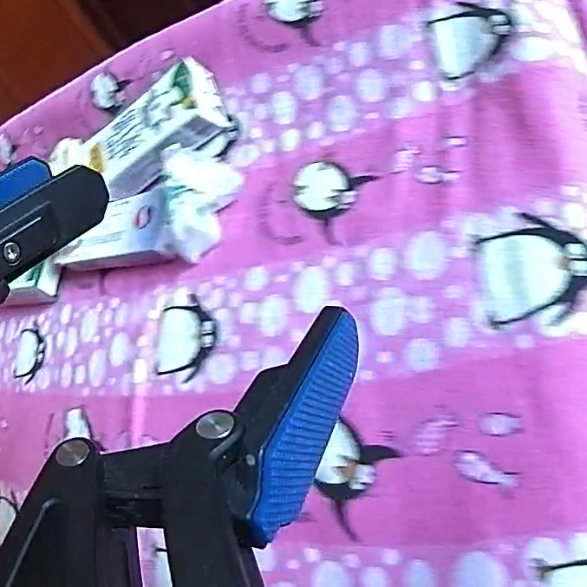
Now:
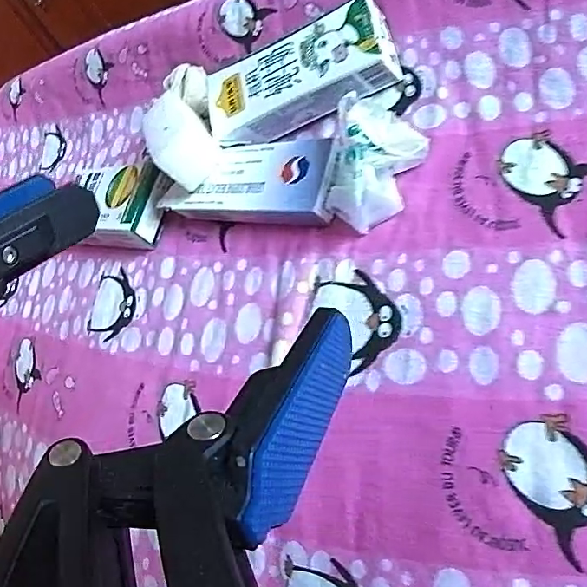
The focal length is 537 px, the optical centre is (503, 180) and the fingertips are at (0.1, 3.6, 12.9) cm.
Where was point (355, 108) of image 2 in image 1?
[174, 158]
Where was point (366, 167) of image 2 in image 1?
[182, 207]
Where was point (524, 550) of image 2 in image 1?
[311, 522]
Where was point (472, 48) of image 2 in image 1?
[276, 89]
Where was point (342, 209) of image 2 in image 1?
[173, 245]
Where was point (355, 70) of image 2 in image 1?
[180, 125]
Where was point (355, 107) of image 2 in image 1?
[175, 156]
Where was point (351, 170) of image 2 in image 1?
[170, 210]
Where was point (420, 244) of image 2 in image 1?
[232, 265]
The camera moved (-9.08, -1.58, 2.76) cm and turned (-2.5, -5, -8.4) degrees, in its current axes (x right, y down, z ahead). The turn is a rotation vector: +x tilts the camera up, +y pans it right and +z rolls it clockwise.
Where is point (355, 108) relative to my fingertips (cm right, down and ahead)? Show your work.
In image 1: (174, 158)
Lens distortion: too large to triangulate
Depth: about 25.6 cm
Right of the camera: about -7.3 cm
Down from the camera: about -3.5 cm
From the fingertips = (right, down, depth) - fingertips = (-7.3, -3.5, 25.6) - (0.1, 3.6, 12.9) = (-7.4, -7.1, 12.7) cm
Is that point where the fingertips would close? no
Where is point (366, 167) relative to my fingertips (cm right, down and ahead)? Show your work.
In image 1: (182, 207)
Lens distortion: too large to triangulate
Depth: about 24.8 cm
Right of the camera: about -6.5 cm
Down from the camera: about -0.6 cm
From the fingertips = (right, down, depth) - fingertips = (-6.5, -0.6, 24.8) - (0.1, 3.6, 12.9) = (-6.6, -4.2, 11.9) cm
Is that point where the fingertips would close? no
